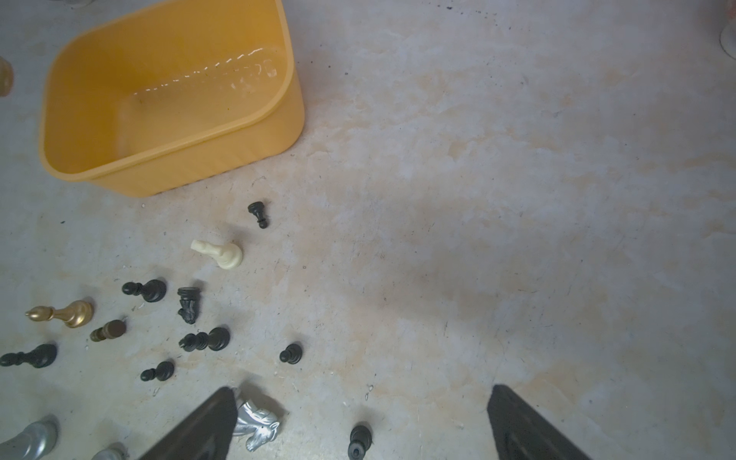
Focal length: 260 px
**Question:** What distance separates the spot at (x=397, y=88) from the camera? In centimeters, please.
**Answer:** Relative to the camera, the spot at (x=397, y=88) sits at a depth of 27.4 cm.

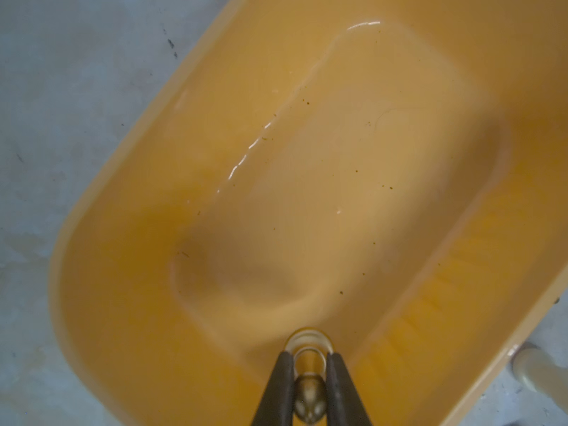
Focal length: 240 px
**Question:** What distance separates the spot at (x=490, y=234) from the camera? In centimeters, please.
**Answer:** Relative to the camera, the spot at (x=490, y=234) sits at a depth of 12.3 cm.

